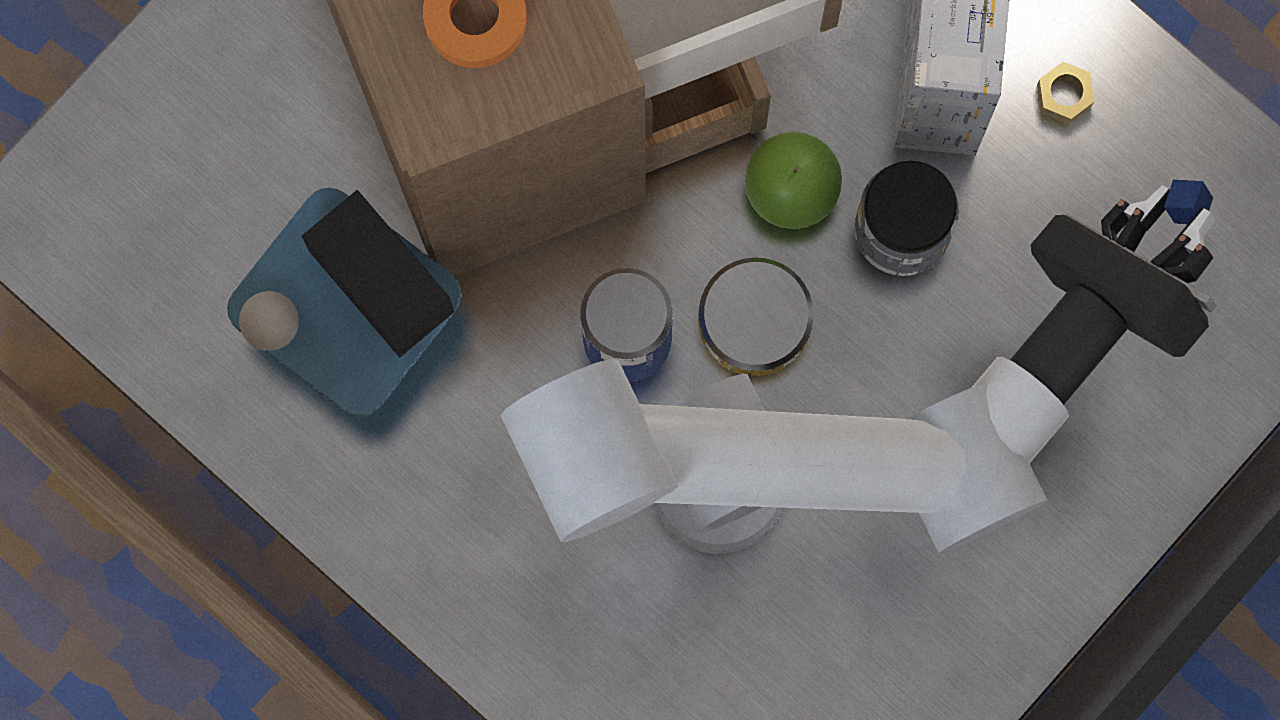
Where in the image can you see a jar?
[906,218]

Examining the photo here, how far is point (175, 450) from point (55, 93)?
1.164 feet

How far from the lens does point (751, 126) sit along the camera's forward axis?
2825mm

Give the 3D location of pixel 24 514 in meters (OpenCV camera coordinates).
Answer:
(-0.563, 0.141, 3.474)

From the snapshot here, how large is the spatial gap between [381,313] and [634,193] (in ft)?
0.759

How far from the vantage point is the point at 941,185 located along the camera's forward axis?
2754 millimetres

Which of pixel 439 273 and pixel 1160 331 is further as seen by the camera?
pixel 439 273

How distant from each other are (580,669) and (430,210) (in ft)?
1.342

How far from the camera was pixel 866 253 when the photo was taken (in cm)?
282.0

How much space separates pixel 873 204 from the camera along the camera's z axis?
2752mm

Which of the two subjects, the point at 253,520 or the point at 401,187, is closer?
the point at 401,187

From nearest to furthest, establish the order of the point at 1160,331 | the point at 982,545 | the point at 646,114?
the point at 1160,331
the point at 646,114
the point at 982,545

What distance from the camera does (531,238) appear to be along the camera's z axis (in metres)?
2.817

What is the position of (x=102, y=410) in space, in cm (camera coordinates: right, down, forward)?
(-49.4, 4.6, 348.8)

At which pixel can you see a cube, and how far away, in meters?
(1187,200), 2.470 meters

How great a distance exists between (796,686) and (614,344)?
0.975ft

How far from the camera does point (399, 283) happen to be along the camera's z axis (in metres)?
2.691

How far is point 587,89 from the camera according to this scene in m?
2.460

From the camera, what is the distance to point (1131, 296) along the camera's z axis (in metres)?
2.433
